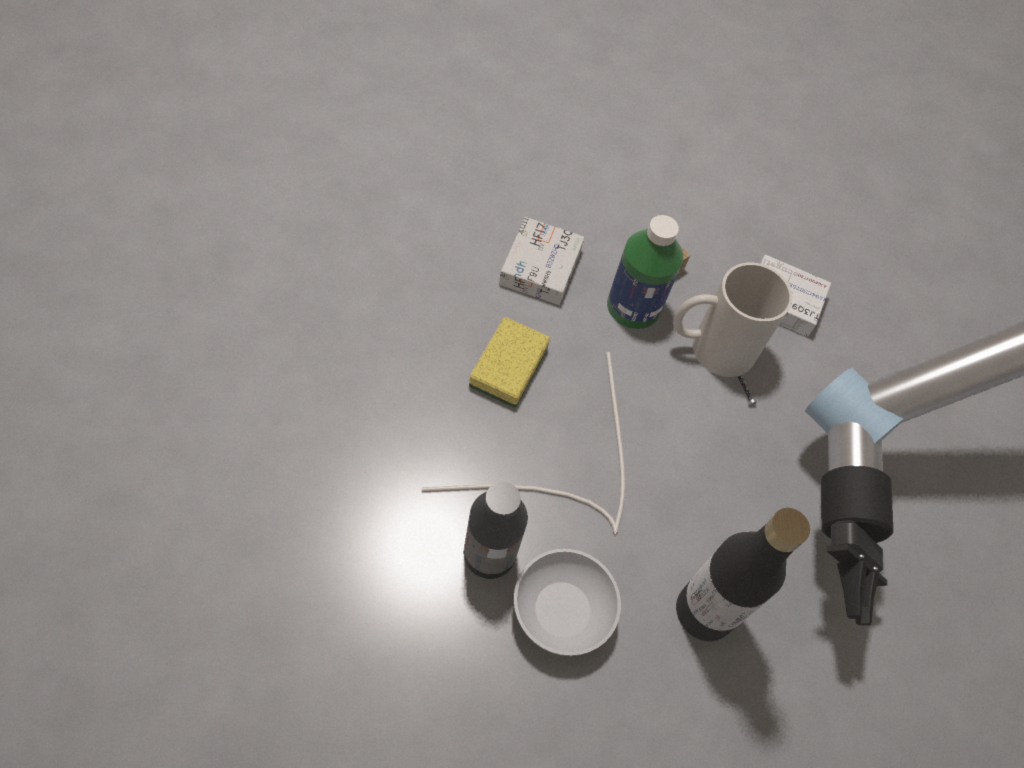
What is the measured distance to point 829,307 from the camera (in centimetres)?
111.4

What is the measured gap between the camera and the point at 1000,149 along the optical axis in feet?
4.203

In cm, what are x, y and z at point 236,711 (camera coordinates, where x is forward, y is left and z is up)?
(82.2, 24.4, -29.0)

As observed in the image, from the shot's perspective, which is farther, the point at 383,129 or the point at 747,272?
the point at 383,129

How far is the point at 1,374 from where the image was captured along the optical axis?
959 mm

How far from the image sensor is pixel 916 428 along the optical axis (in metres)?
1.042

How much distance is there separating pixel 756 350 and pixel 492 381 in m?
0.289

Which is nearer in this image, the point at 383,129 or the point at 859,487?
the point at 859,487

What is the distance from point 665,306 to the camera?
3.575ft

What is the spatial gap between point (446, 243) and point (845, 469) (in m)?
0.515

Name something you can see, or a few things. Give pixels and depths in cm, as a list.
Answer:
- mug (732,330): 97.8 cm

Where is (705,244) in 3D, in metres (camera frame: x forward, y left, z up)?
(1.143, -0.238, 0.172)

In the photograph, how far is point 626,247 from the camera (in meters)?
0.995

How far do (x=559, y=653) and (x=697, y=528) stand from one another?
208 mm

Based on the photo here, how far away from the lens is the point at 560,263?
107.1cm

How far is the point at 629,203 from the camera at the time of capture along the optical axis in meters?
1.163

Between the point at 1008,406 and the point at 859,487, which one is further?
the point at 1008,406

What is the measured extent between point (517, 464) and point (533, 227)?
0.296 metres
